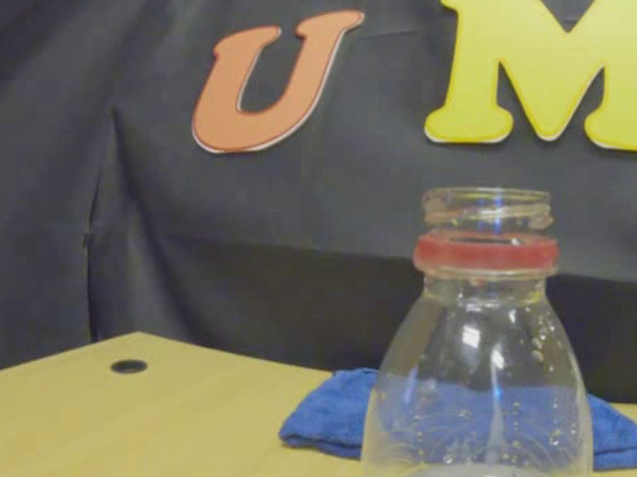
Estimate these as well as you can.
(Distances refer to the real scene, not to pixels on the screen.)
The point at (361,96) lies at a distance from the point at (559,37) of about 0.304 m.
The point at (428,55) and the point at (330,454) sit about 0.597 m from each other.
Between the point at (193,294) and the point at (330,454), the one that comes first in depth is the point at (330,454).
The point at (600,22) lies at a distance from the point at (633,40) of about 0.056 m.
The z-distance from the camera to the point at (428,55) is 0.596 m.
